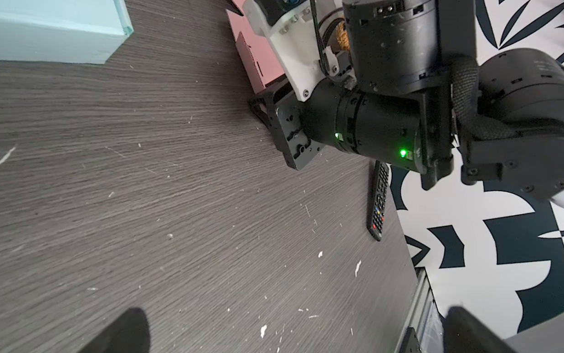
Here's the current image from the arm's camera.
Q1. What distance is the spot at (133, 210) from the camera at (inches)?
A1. About 9 inches from the camera.

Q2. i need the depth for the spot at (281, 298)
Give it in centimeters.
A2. Depth: 34 centimeters.

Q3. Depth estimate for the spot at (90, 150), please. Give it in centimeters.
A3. Somewhere near 21 centimeters.

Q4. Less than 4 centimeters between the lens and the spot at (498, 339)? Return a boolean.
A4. false

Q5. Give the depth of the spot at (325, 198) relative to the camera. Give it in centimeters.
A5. It's about 46 centimeters away.

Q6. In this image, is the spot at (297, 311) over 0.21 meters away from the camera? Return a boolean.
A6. true

